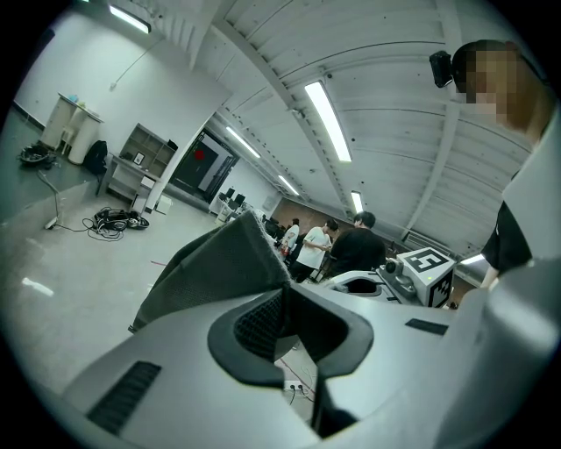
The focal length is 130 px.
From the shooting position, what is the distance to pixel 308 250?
6.943ft

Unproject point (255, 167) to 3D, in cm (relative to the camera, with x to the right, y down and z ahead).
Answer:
(-103.8, -212.5, 485.4)

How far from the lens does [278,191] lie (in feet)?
17.760

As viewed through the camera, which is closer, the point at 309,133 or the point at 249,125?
the point at 309,133

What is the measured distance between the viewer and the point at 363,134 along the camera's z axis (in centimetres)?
165.0

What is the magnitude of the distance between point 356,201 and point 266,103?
113.83 inches

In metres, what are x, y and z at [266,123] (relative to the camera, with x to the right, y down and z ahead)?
(-0.379, -2.306, 2.637)

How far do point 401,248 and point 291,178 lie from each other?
4.530 metres

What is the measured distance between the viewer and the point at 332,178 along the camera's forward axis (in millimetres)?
3225

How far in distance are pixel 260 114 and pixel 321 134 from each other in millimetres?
1411

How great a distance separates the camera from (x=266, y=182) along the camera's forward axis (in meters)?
5.196

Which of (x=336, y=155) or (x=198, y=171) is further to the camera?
(x=198, y=171)

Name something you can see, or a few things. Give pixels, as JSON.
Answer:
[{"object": "cloth", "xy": [216, 262]}]

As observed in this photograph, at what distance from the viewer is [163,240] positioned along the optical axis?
1632 millimetres

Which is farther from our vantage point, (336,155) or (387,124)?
(336,155)

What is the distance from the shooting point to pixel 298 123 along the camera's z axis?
6.277 ft

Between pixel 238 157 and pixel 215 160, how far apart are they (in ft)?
4.073

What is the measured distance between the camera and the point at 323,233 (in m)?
2.139
